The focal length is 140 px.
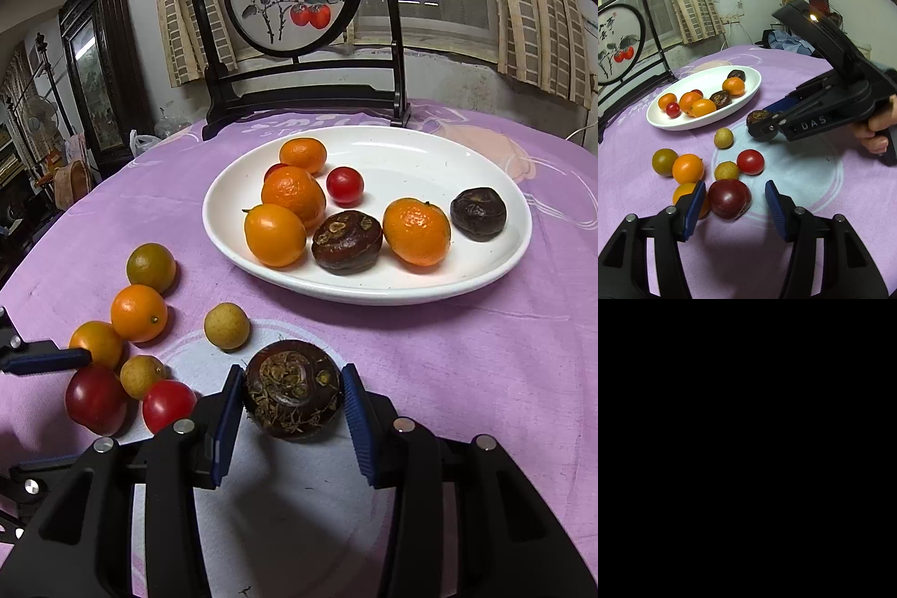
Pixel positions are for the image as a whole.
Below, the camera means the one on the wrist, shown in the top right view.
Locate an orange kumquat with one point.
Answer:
(683, 194)

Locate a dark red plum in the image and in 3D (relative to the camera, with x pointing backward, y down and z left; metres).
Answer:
(730, 199), at (-0.109, 0.040, 0.014)

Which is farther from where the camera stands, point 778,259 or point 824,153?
point 824,153

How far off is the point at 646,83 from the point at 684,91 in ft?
0.686

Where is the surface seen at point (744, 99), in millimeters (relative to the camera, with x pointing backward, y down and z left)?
(-202, -74, 4)

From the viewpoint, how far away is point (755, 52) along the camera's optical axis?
0.472 m

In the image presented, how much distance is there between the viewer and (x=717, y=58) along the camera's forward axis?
48.5 cm

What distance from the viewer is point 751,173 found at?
0.148 metres

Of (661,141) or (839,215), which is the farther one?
(661,141)

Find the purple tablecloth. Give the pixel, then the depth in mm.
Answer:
(625, 161), 195 mm

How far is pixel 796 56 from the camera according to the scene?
41.7 cm

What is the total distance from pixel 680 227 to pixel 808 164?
144 millimetres

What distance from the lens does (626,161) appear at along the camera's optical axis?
19.5 centimetres

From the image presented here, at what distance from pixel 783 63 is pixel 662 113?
36.6 centimetres

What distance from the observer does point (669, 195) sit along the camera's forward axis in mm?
150

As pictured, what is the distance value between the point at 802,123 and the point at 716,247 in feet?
0.429

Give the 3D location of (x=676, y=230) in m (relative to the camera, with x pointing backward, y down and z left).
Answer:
(-0.060, 0.043, 0.036)

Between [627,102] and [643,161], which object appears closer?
[643,161]

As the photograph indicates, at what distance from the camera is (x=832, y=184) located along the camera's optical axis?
134 millimetres

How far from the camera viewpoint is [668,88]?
1.008 feet
